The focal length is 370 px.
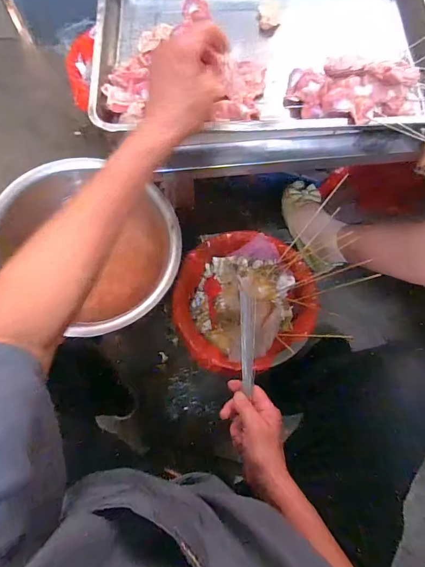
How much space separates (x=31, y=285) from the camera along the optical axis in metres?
0.304

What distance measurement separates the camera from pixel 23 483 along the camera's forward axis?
8.71 inches

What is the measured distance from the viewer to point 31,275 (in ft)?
1.001

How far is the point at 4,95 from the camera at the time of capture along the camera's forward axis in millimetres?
1080

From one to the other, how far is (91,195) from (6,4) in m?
1.189

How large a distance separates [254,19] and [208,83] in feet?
0.974

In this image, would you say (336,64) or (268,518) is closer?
(268,518)

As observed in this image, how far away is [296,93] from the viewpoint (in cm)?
49.7

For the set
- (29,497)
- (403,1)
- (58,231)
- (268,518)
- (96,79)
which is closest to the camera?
(29,497)

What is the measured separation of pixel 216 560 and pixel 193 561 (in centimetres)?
5.9

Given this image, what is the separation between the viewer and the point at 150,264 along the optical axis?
69.7 cm

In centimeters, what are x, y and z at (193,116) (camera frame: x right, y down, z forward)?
(-1.9, -16.3, 35.5)

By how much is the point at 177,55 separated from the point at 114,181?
132 mm

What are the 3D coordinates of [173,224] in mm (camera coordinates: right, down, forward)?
(-69, -105, 646)

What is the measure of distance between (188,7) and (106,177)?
1.320 feet

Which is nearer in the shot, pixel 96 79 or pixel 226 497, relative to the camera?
pixel 226 497

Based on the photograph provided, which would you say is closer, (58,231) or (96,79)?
(58,231)

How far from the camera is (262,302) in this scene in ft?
2.284

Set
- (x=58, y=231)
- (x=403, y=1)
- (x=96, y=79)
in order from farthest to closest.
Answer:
(x=403, y=1) → (x=96, y=79) → (x=58, y=231)

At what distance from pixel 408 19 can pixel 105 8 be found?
0.441 m

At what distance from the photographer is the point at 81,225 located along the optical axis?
1.056ft

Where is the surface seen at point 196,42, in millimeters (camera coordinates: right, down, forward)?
(-15, -229, 345)

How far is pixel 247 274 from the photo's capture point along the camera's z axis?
0.740 metres
